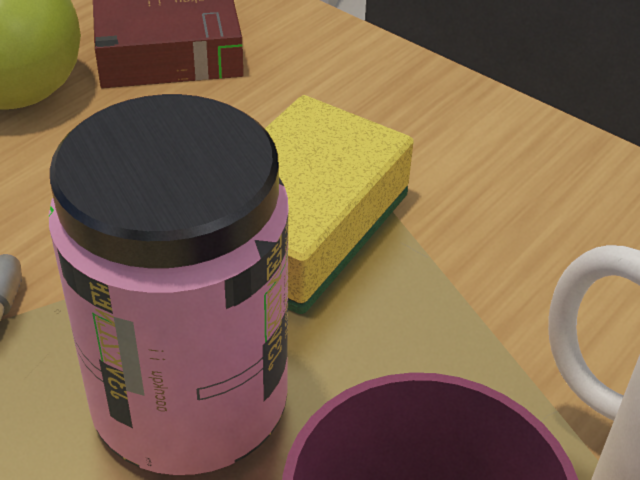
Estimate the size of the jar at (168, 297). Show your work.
Real span ~ 13.4 cm
Opposite edges: (168, 94), (168, 473)
Span in the image = 473 - 94 = 379 px
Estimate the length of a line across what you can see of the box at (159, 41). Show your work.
Real span ~ 7.6 cm
Opposite edges: (94, 44), (241, 39)
Span in the image = sqrt((241 - 94)**2 + (44 - 39)**2) = 147 px
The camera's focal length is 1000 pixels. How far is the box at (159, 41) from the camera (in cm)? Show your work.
Depth = focal length * real span / span in the image = 1000 * 7.6 / 147 = 51.7 cm
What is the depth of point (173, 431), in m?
0.34
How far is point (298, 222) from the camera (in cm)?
41.5
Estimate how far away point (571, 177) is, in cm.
49.6
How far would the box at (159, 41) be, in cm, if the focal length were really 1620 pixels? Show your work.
Depth = focal length * real span / span in the image = 1620 * 7.6 / 147 = 83.8 cm
